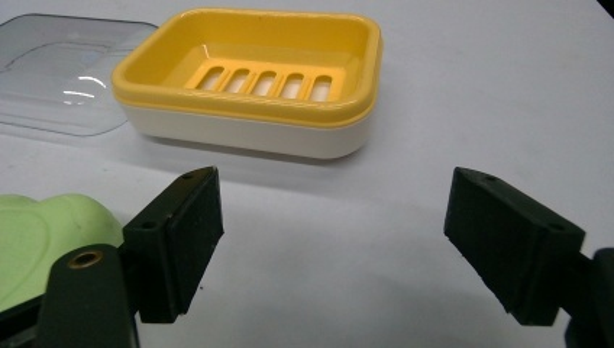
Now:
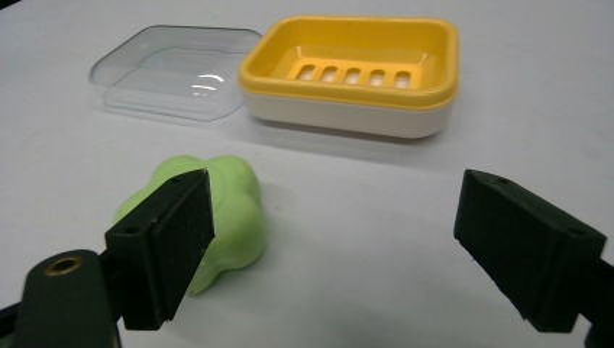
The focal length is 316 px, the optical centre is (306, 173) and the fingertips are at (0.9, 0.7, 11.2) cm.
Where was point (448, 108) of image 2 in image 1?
[365, 122]
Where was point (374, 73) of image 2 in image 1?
[291, 77]
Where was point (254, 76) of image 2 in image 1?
[134, 84]
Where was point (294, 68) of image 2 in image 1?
[200, 71]
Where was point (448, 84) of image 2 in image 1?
[364, 95]
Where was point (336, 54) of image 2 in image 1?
[249, 54]
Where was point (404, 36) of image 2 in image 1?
[324, 35]
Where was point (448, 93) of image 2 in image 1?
[364, 105]
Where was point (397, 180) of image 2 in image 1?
[308, 212]
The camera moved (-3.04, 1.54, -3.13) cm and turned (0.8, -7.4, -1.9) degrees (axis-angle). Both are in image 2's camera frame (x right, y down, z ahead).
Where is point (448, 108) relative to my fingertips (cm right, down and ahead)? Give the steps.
Match in image 1: (365, 122)
Lens distortion: small
Corrected for the turn = (365, 122) rotated by (-0.8, 7.4, 1.9) degrees = (410, 128)
Parallax in x = 410 − 448 = -38 px
Pixels from centre = 410 − 306 = 104 px
Depth = (focal length × move right − pixels from centre × move ahead) / parallax = (316 × (-3.04) − 104 × (-3.13)) / (-38) = (-960.64 − (-325.52)) / (-38) = -635.12 / (-38) = 16.7 cm
Right of the camera = (x − centre x) × depth / focal length = (448 − 306) × 16.7 / 316 = 7.5 cm
Down from the camera = (y − centre y) × depth / focal length = (108 − 173) × 16.7 / 316 = -3.4 cm
Offset = (right, down, depth) − fingertips = (7.5, -3.4, 16.7) − (0.9, 0.7, 11.2) = (6.6, -4.1, 5.5) cm
Between the fingers? no
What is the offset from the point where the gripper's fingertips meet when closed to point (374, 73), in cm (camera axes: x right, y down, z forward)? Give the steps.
Match in image 1: (291, 77)
Lens distortion: small
Corrected for the turn = (291, 77) rotated by (-0.8, 7.4, 1.9) degrees = (335, 82)
Parallax in x = 335 − 374 = -39 px
Pixels from centre = 335 − 306 = 29 px
Depth = (focal length × move right − pixels from centre × move ahead) / parallax = (316 × (-3.04) − 29 × (-3.13)) / (-39) = (-960.64 − (-90.77)) / (-39) = -869.87 / (-39) = 22.3 cm
Right of the camera = (x − centre x) × depth / focal length = (374 − 306) × 22.3 / 316 = 4.8 cm
Down from the camera = (y − centre y) × depth / focal length = (73 − 173) × 22.3 / 316 = -7.1 cm
Offset = (right, down, depth) − fingertips = (4.8, -7.1, 22.3) − (0.9, 0.7, 11.2) = (3.9, -7.8, 11.1) cm
Between the fingers? no
